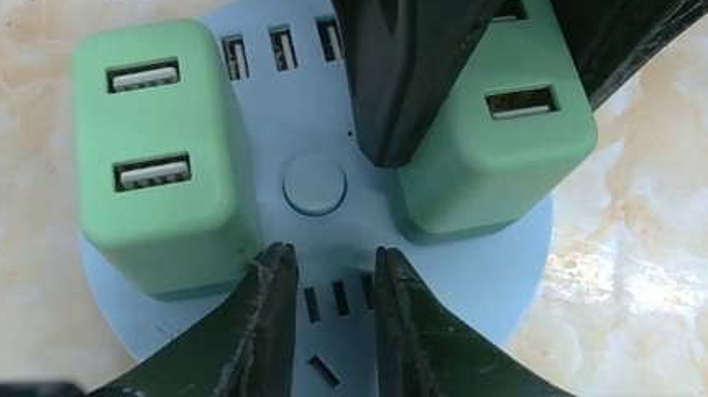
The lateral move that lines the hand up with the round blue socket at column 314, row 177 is 0.4 cm left.
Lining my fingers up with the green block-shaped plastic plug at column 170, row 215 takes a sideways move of 2.6 cm left.
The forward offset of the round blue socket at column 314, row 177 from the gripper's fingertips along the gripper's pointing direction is 2.1 cm.
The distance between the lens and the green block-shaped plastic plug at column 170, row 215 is 11.2 cm.
